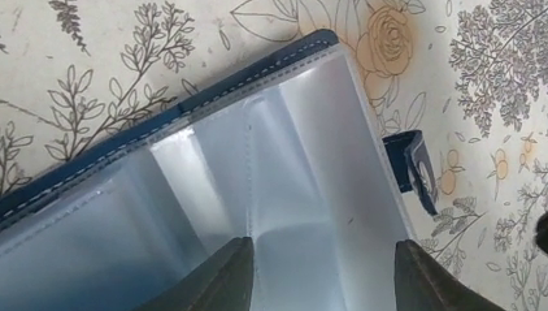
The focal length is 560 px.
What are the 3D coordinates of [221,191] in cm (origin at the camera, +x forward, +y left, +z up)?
(15.5, 1.4, -1.0)

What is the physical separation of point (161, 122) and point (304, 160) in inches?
1.63

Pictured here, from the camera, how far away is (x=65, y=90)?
0.447 ft

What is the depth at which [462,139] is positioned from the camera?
0.799 ft

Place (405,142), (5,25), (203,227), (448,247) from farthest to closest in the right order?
(448,247) > (405,142) > (203,227) > (5,25)

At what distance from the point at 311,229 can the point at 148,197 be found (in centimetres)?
5.0

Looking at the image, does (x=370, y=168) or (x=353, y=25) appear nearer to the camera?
(x=370, y=168)

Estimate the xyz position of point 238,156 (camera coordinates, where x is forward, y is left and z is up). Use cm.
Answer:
(15.5, 0.9, -0.1)

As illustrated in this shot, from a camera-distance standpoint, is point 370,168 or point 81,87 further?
point 370,168

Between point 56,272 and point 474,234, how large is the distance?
0.185 metres

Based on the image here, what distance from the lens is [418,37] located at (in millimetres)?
224

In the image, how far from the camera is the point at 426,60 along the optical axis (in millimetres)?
227

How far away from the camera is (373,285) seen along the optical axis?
6.96 inches

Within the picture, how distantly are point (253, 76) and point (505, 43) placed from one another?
0.159m

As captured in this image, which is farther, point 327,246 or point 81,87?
point 327,246

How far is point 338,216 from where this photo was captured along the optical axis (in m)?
0.170

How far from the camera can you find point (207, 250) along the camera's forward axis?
154 millimetres

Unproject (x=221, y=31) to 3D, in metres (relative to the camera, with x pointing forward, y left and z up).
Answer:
(0.164, 0.015, 0.035)

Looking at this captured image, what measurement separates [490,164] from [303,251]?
13.2 centimetres

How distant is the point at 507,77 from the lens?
0.269m

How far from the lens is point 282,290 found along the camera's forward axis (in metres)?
0.167

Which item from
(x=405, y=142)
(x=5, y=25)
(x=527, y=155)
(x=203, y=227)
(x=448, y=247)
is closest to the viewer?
(x=5, y=25)
